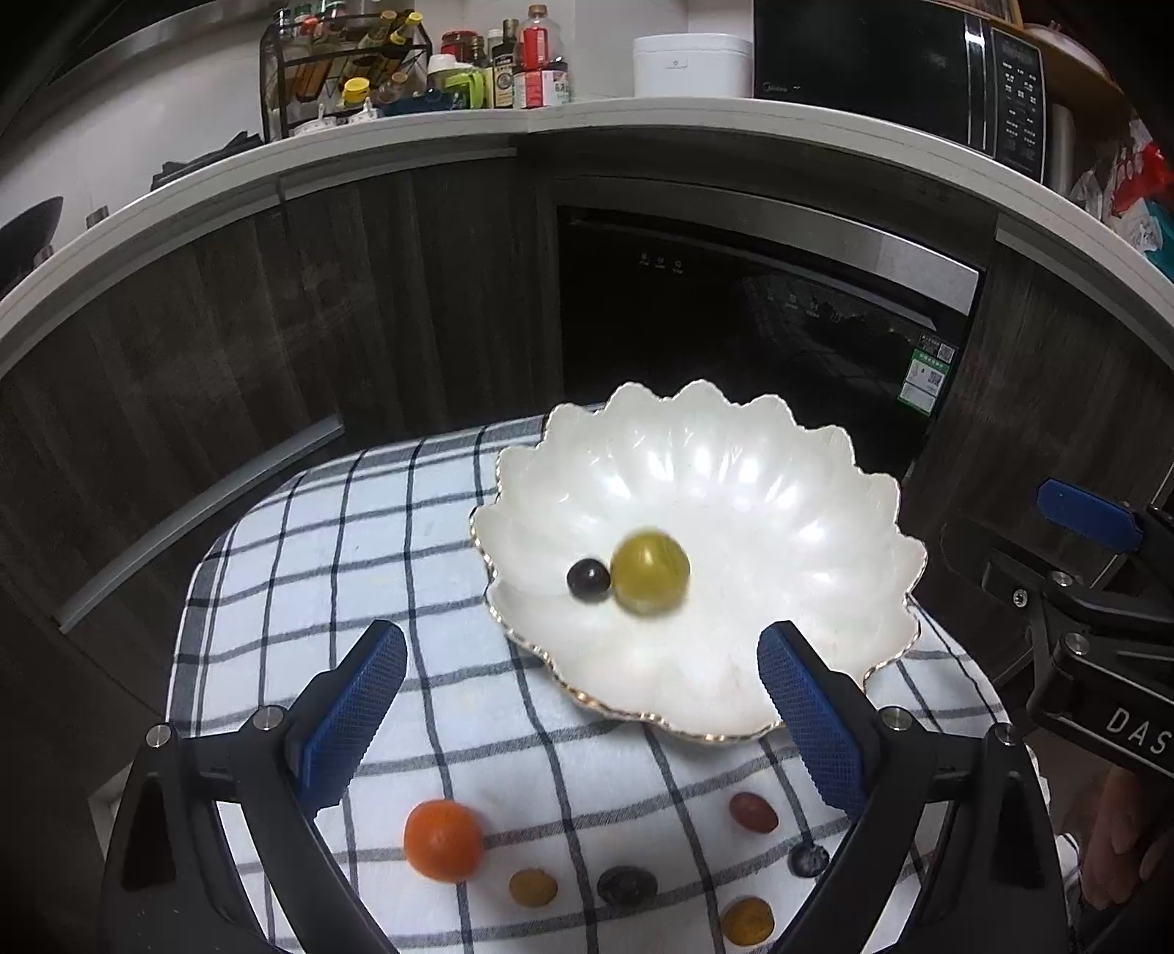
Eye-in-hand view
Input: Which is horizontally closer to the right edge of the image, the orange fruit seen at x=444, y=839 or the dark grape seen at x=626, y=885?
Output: the dark grape
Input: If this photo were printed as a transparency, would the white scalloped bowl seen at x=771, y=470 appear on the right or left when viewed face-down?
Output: left
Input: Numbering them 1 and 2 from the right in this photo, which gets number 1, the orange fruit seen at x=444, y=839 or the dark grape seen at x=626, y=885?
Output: the dark grape
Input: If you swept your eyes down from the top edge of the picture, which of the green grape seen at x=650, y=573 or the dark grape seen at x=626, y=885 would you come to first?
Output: the green grape
